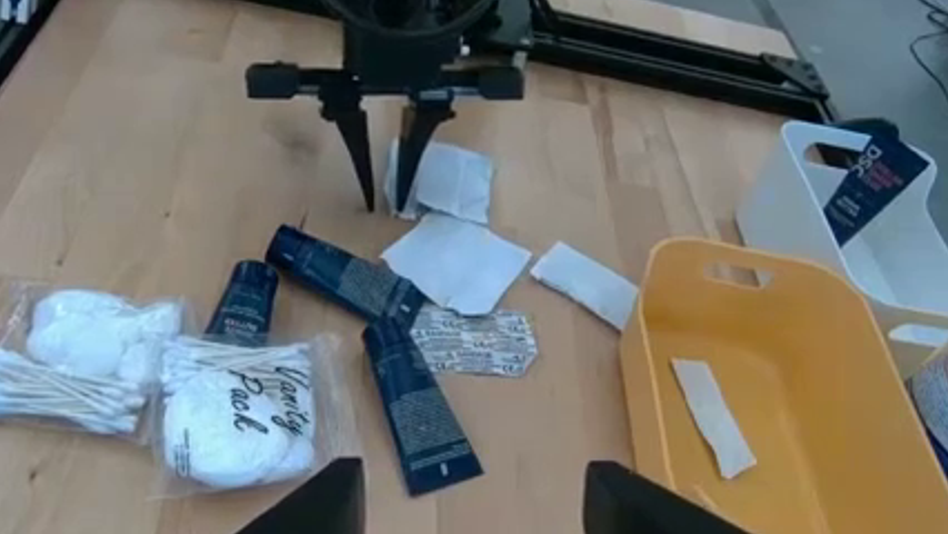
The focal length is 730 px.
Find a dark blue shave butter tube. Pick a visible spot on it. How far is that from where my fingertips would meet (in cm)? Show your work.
Where the fingertips would meet: pixel (485, 491), depth ≈ 10.9 cm
Dark blue shave butter tube: pixel (441, 463), depth ≈ 40.0 cm
Forward = object depth - fingertip depth = 40.0 - 10.9 = 29.1 cm
Right of the fingertips ≈ 0.4 cm
Down from the fingertips ≈ 3.4 cm
Distance = √(forward² + right² + down²) = √(29.1² + 0.4² + 3.4²) = 29.3 cm
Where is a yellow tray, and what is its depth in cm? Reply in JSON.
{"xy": [842, 497], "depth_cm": 42.4}
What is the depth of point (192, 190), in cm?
49.7
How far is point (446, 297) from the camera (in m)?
0.480
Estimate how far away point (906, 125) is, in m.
2.661
